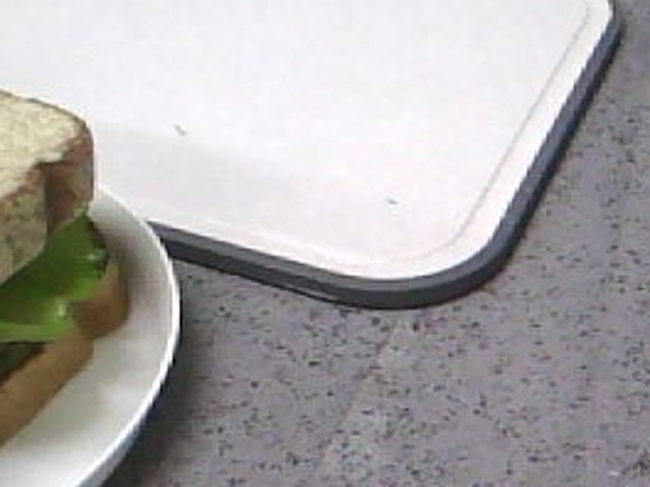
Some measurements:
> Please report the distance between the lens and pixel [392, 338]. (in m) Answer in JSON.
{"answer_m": 0.361}
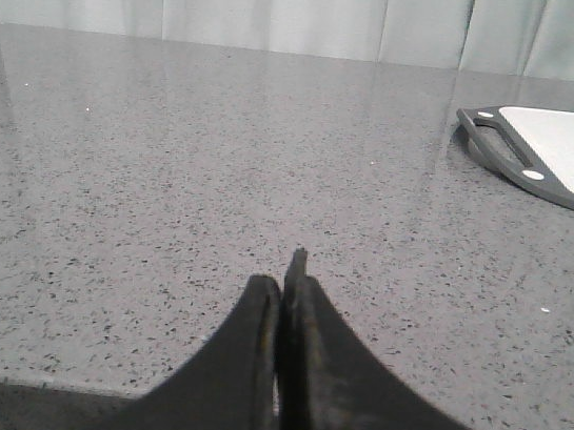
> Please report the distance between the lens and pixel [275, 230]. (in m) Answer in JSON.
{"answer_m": 0.299}
